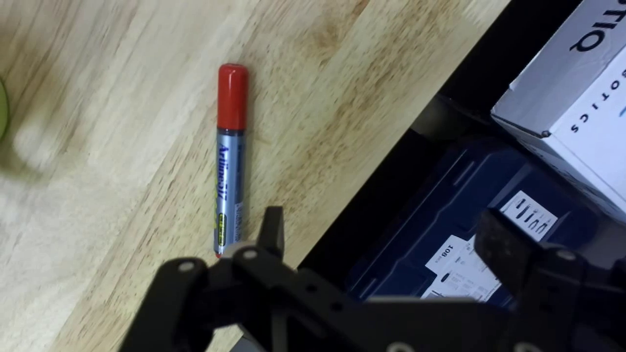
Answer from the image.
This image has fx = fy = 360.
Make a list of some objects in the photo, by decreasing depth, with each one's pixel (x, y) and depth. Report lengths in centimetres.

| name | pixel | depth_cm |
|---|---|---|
| white cardboard box | [567, 106] | 41.1 |
| green round object | [4, 106] | 20.3 |
| red marker pen | [233, 78] | 20.2 |

